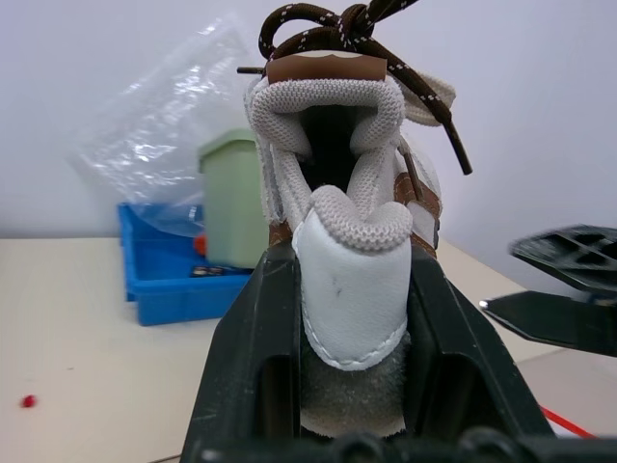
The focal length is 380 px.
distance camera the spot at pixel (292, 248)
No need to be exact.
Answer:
The spot at pixel (292, 248) sits about 0.08 meters away.
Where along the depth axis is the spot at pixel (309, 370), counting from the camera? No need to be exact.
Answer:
The depth is 0.07 meters.
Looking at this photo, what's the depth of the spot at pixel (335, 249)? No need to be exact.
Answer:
0.06 meters, roughly.
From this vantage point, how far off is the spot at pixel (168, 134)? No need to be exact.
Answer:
It's 0.53 meters away.
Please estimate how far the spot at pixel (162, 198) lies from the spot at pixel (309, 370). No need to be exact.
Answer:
Just about 0.52 meters.
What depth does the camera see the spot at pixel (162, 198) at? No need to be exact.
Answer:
It's 0.53 meters away.
